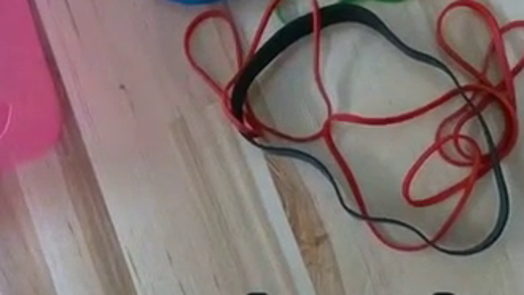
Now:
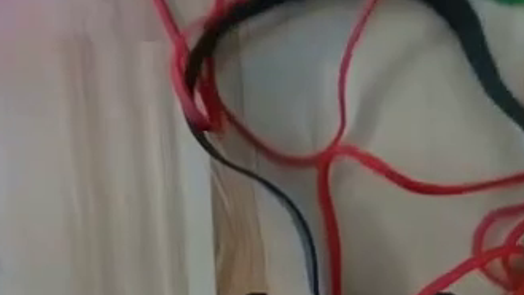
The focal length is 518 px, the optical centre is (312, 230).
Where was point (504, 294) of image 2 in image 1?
[466, 171]
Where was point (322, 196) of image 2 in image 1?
[332, 150]
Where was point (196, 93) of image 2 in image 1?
[244, 120]
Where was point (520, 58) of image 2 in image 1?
[422, 27]
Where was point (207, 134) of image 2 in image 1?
[256, 139]
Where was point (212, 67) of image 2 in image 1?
[249, 105]
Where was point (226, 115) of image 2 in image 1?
[264, 128]
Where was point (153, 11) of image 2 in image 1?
[209, 89]
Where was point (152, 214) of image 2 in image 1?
[242, 198]
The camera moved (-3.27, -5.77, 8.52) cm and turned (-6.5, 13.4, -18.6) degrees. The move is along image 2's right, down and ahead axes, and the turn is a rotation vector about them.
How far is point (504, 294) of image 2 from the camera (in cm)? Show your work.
Match in image 1: (466, 171)
Lens distortion: small
Without the rotation = (466, 171) rotated by (6.5, -13.4, 18.6) degrees = (363, 147)
Parallax in y = 147 − 294 = -147 px
Pixels from centre = 147 − 230 = -83 px
Depth = (focal length × move down − pixels from centre × move ahead) ÷ parallax = (518 × (-5.77) − (-83) × 8.52) ÷ (-147) = (-2988.86 − (-707.16)) ÷ (-147) = -2281.7 ÷ (-147) = 15.5 cm
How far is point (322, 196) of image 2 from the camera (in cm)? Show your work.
Match in image 1: (332, 150)
Lens distortion: small
Without the rotation = (332, 150) rotated by (6.5, -13.4, 18.6) degrees = (246, 79)
Parallax in y = 79 − 196 = -117 px
Pixels from centre = 79 − 230 = -151 px
Depth = (focal length × move down − pixels from centre × move ahead) ÷ parallax = (518 × (-5.77) − (-151) × 8.52) ÷ (-117) = (-2988.86 − (-1286.52)) ÷ (-117) = -1702.34 ÷ (-117) = 14.5 cm
